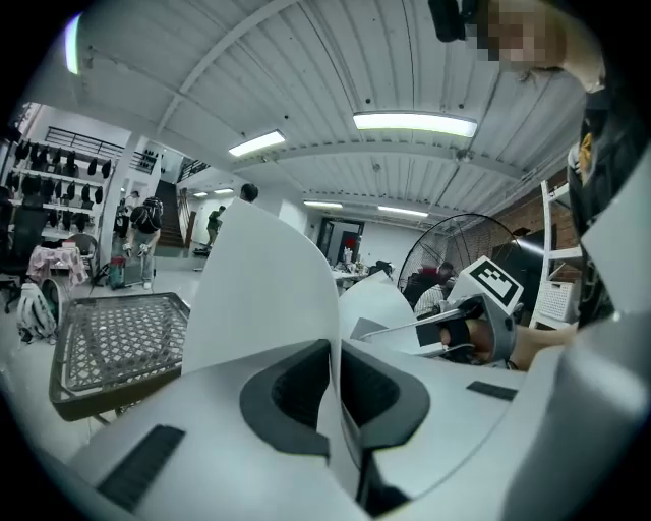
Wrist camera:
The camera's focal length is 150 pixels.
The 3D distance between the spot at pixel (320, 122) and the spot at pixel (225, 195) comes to 16 feet.
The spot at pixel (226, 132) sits 7 feet from the camera.
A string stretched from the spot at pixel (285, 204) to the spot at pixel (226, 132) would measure 8 feet.
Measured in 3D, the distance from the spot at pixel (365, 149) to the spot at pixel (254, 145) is 6 feet.
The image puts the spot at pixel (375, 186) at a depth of 11 feet.
